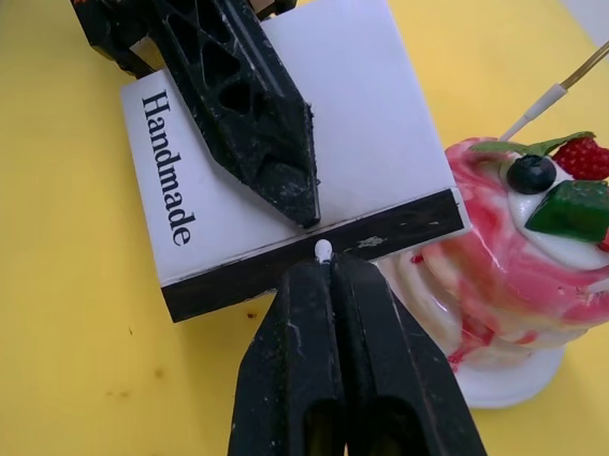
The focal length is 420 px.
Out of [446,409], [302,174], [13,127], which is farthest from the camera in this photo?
[13,127]

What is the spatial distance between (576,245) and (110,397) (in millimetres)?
167

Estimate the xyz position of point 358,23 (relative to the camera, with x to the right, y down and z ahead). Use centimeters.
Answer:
(1.5, -5.9, 11.9)

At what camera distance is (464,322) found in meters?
0.163

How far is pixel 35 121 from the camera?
0.624 ft

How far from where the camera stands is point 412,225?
111 mm

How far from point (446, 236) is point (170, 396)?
4.34 inches

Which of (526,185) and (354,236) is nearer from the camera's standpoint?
(354,236)

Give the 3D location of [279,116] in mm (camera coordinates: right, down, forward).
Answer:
(-7, -29, 109)

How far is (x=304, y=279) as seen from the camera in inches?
3.19

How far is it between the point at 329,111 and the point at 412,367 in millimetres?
75

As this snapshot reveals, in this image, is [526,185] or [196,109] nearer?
[196,109]

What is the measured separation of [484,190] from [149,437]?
14.6 centimetres

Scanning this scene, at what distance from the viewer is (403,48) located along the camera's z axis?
4.58 inches

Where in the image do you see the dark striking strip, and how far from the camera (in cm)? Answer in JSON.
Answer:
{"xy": [397, 228], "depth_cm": 11.1}

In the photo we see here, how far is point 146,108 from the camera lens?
0.128 meters

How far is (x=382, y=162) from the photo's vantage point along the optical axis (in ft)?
0.365

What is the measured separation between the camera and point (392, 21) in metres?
0.118
